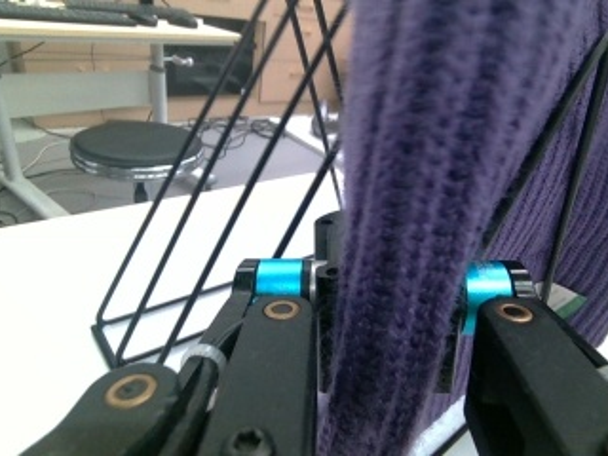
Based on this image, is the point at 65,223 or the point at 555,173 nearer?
the point at 555,173

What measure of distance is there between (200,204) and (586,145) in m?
0.314

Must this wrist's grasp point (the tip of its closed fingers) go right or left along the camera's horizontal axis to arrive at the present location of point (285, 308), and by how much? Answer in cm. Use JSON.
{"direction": "left", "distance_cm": 2.1}

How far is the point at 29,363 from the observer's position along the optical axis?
0.690 feet

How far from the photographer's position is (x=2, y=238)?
29.8 cm

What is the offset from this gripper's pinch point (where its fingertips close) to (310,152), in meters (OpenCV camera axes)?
(0.026, -0.461, 2.391)

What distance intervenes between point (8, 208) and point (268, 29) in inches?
73.01

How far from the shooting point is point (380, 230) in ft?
0.233

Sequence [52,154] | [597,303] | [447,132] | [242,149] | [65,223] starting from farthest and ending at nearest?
[242,149], [52,154], [65,223], [597,303], [447,132]

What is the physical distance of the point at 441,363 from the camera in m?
0.080

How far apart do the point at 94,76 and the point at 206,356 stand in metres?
1.911

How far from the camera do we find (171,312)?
0.817ft

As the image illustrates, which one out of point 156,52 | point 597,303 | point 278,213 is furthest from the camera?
point 156,52

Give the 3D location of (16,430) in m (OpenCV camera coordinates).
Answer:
(-0.121, 0.085, 0.181)

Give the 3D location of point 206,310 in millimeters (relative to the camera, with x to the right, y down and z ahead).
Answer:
(-59, 50, 254)

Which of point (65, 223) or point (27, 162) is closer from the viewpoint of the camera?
point (65, 223)

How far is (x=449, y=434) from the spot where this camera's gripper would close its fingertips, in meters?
0.137

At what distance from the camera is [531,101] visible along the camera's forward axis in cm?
6.5

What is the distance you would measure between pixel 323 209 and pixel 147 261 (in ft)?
0.545

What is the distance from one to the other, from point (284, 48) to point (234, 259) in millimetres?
2783

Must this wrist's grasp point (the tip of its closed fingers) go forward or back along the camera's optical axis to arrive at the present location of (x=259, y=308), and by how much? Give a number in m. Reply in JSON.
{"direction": "back", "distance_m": 0.036}

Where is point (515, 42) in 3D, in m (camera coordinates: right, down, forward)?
(0.032, -0.028, 0.059)

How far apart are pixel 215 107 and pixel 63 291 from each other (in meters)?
2.693

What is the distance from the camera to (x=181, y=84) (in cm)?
259.3

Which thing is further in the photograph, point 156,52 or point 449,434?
point 156,52

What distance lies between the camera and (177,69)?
8.285ft

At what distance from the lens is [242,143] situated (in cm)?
248.0
